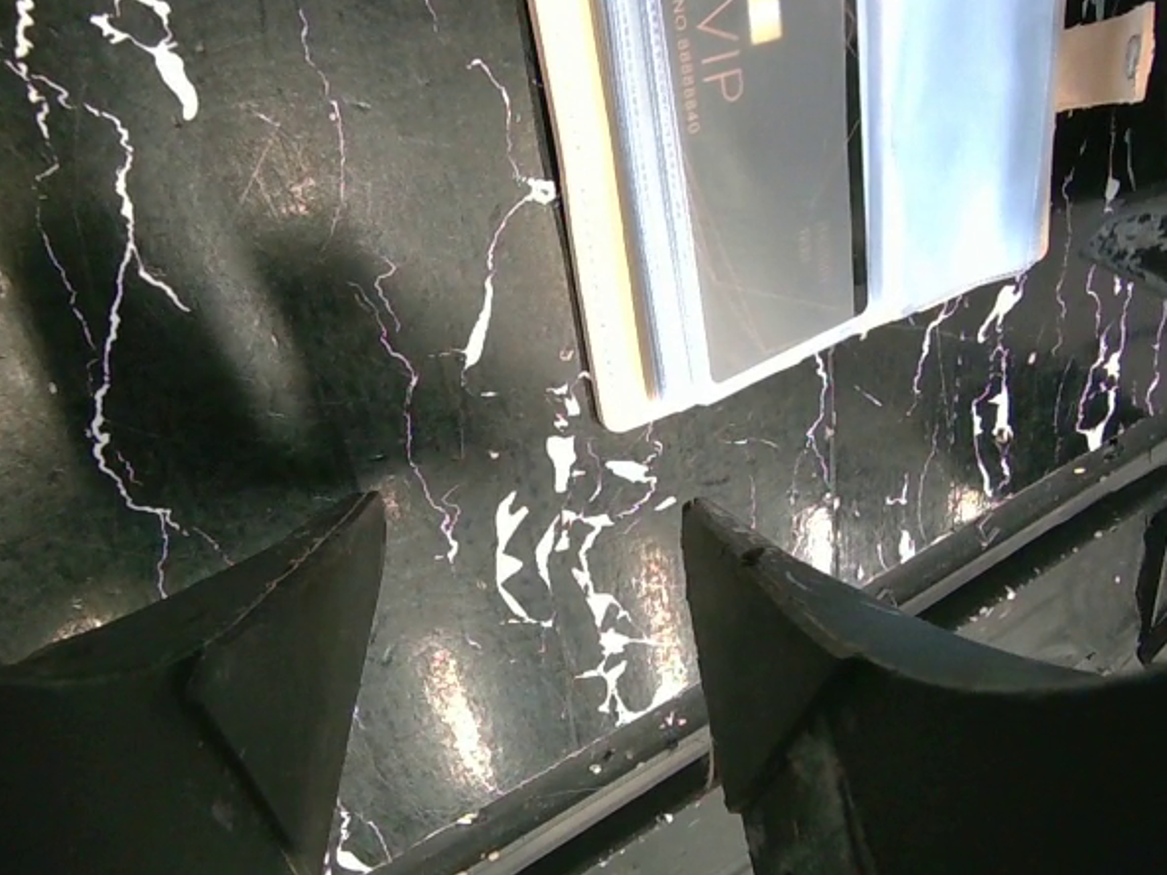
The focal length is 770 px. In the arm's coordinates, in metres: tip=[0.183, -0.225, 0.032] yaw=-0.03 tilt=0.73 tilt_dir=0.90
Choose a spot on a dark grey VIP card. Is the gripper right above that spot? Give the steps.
Dark grey VIP card: at (761, 24)
Spot straight below the gripper: (479, 470)
Error right in the picture ≈ 0.056 m
Error up in the picture ≈ 0.093 m
Picture right, in the arm's axes = (cos(yaw), sin(yaw)) = (cos(-0.03), sin(-0.03)) = (1.000, -0.030)
Picture up, in the arm's axes = (-sin(yaw), cos(yaw)) = (0.030, 1.000)
Move = error right × picture right + error up × picture up = 0.056 × (1.000, -0.030) + 0.093 × (0.030, 1.000) = (0.059, 0.091) m
Goal = tip + move = (0.183, -0.225) + (0.059, 0.091) = (0.242, -0.134) m
Distance to move = √(0.059² + 0.091²) = 0.108 m
Lined up (within 0.02 m)? 0.108 ≥ 0.02, so no
